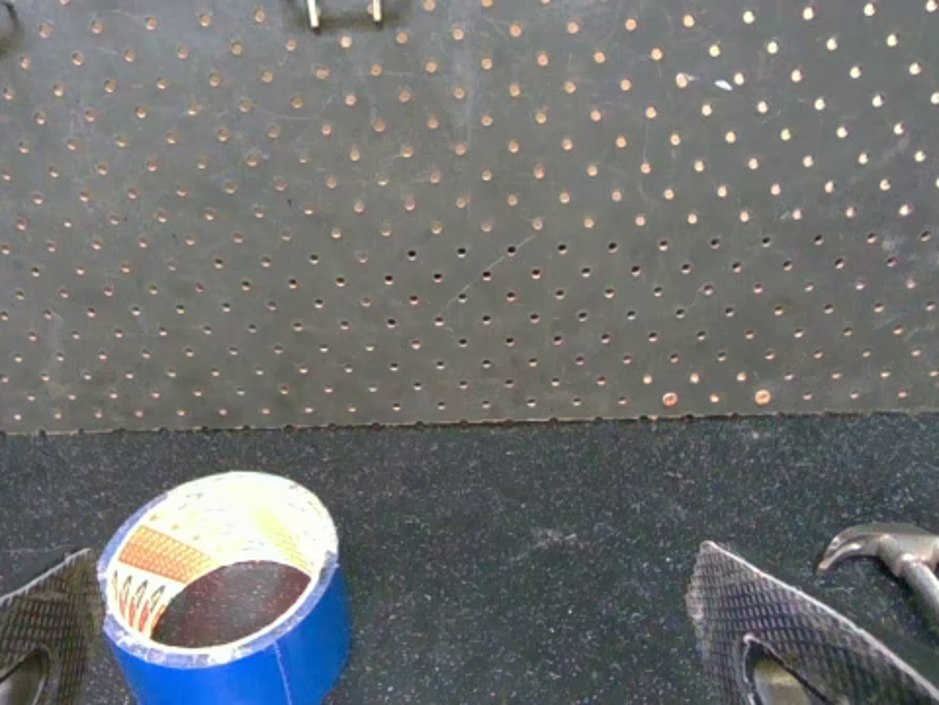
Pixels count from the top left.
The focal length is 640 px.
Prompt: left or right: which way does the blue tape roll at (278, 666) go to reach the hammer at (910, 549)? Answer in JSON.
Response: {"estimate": "right"}

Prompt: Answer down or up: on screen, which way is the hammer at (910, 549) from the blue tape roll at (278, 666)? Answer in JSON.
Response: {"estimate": "up"}

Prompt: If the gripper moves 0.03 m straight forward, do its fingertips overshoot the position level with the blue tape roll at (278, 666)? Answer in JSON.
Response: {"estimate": false}

